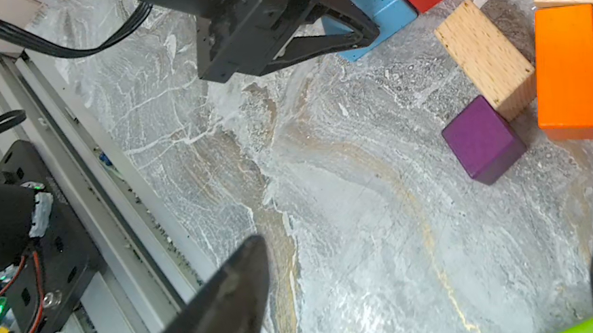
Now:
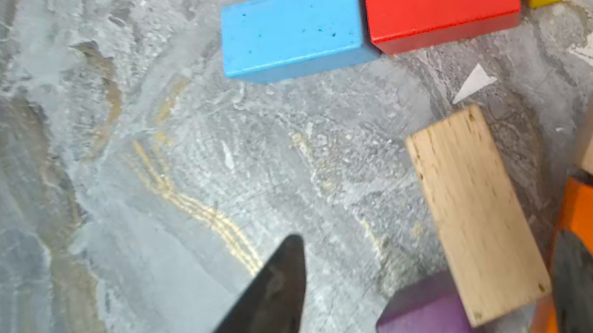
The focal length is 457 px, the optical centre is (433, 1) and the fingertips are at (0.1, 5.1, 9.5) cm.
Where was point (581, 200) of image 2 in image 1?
[539, 19]
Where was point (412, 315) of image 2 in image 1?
[459, 117]
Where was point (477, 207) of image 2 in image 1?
[480, 47]
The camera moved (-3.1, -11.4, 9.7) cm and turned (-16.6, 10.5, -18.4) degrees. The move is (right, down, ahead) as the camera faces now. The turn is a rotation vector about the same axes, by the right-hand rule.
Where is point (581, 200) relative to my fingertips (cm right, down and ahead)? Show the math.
Same point in image 1: (539, 19)
Lens distortion: small
Without the rotation = (539, 19) rotated by (16.6, -10.5, 18.4) degrees = (466, -93)
Disparity in y = -93 - 200 = -293 px
Pixels from centre = -93 - 1 = -94 px
Depth = (focal length × move down - pixels from centre × move ahead) / disparity = (457 × (-11.4) - (-94) × 9.7) / (-293) = (-5209.8 - (-911.8)) / (-293) = -4298 / (-293) = 14.7 cm
Right of the camera ≈ 4.8 cm
Down from the camera ≈ 6.0 cm
Offset = (right, down, depth) - fingertips = (4.8, 6.0, 14.7) - (0.1, 5.1, 9.5) = (4.7, 0.9, 5.2) cm
If I closed now, would that point be between the fingertips? no
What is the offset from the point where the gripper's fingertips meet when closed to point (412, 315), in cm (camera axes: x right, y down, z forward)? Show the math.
Same point in image 1: (459, 117)
Lens distortion: small
Without the rotation = (459, 117) rotated by (16.6, -10.5, 18.4) degrees = (360, -27)
Disparity in y = -27 - 315 = -342 px
Pixels from centre = -27 - 1 = -28 px
Depth = (focal length × move down - pixels from centre × move ahead) / disparity = (457 × (-11.4) - (-28) × 9.7) / (-342) = (-5209.8 - (-271.6)) / (-342) = -4938.2 / (-342) = 14.4 cm
Right of the camera ≈ -0.6 cm
Down from the camera ≈ 9.3 cm
Offset = (right, down, depth) - fingertips = (-0.6, 9.3, 14.4) - (0.1, 5.1, 9.5) = (-0.7, 4.2, 4.9) cm
If I closed now, would that point be between the fingertips? no
